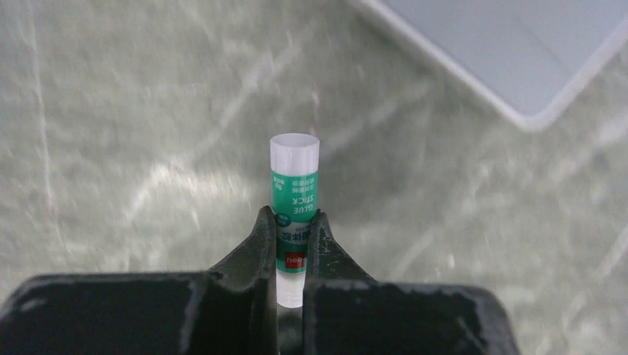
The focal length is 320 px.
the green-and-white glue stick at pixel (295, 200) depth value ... 5.0 inches
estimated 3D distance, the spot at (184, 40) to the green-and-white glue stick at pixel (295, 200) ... 3.1 inches
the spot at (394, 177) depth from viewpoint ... 6.3 inches
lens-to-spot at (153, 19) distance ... 4.9 inches
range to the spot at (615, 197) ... 6.9 inches
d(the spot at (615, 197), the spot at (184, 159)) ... 9.1 inches
